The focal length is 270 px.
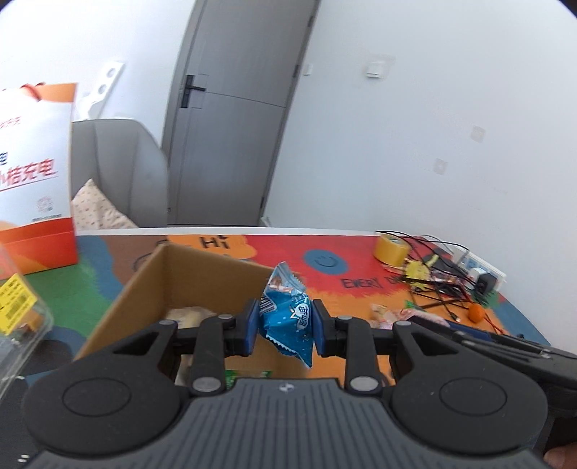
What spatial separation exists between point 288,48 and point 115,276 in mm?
1969

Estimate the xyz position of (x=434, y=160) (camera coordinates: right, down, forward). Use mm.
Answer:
(568, -313, 883)

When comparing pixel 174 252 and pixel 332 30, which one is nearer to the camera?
pixel 174 252

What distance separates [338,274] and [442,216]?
0.62 metres

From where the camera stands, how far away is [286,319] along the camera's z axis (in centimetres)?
13.2

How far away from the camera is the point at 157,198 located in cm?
84.0

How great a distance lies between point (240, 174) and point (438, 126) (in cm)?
149.6

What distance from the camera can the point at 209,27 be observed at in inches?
51.72

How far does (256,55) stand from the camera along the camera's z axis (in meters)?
1.56

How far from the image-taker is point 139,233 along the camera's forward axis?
0.46m

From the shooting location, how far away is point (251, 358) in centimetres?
28.0

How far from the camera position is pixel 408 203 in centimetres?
101.0

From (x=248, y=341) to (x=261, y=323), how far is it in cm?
3.5

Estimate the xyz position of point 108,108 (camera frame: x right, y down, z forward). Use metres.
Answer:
(-1.157, -0.868, 1.306)

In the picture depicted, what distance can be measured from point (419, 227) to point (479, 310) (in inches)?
22.18

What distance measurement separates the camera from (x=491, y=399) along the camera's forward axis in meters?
0.04

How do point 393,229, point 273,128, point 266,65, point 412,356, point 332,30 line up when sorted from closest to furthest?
1. point 412,356
2. point 393,229
3. point 332,30
4. point 266,65
5. point 273,128

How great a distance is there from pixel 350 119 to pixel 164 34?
132.4 centimetres

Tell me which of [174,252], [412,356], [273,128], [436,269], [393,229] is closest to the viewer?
[412,356]

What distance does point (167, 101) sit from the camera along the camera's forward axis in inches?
58.48

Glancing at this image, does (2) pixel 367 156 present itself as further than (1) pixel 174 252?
Yes

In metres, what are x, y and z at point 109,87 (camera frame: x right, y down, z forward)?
(-1.099, -0.964, 1.197)
